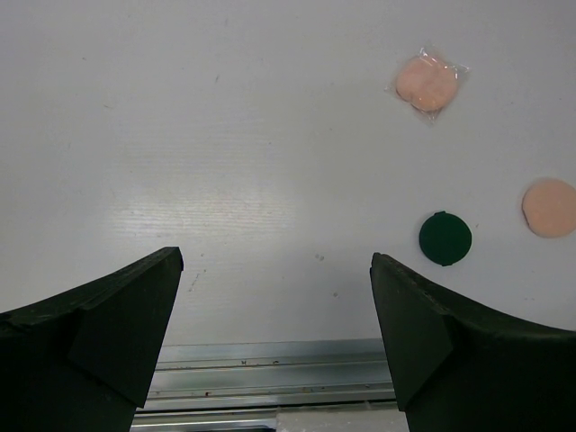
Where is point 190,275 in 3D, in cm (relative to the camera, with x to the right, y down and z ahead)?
(-9.8, 5.7, 35.5)

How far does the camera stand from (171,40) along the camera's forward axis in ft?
1.204

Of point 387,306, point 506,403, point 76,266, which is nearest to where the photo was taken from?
point 506,403

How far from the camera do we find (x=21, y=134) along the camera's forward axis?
360 mm

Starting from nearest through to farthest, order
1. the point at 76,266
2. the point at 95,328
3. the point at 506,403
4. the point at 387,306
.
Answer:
the point at 506,403 < the point at 95,328 < the point at 387,306 < the point at 76,266

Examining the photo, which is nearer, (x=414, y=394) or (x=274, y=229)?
(x=414, y=394)

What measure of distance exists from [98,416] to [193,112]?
1.056 ft

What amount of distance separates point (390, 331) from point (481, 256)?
0.287 m

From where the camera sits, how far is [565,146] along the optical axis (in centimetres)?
36.5

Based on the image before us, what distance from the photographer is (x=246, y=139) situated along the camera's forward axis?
1.188 feet

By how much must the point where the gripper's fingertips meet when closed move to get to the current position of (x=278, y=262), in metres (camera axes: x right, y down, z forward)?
(-0.003, 0.027, 0.207)

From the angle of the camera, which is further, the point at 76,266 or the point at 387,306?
the point at 76,266

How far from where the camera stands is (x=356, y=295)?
0.356 m

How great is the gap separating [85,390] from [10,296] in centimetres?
35.9

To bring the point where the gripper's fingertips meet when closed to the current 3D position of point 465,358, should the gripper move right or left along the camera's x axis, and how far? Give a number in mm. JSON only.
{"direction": "right", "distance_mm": 42}

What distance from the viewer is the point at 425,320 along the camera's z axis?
3.59 inches

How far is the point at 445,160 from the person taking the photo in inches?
14.28

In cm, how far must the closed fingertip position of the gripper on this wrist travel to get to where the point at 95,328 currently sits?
7.7

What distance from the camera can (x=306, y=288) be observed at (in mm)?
356

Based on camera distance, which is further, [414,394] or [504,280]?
[504,280]

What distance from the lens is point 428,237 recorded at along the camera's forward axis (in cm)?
35.3

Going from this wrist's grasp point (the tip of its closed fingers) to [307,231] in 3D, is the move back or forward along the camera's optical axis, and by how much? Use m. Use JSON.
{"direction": "forward", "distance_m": 0.209}

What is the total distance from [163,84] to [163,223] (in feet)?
0.475

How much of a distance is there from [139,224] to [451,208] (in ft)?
1.042

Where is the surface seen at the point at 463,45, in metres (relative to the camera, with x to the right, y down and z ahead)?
(0.186, -0.184, 0.370)

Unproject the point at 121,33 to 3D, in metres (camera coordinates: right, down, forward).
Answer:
(-0.174, -0.195, 0.367)

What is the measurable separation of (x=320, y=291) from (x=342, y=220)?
0.074 meters
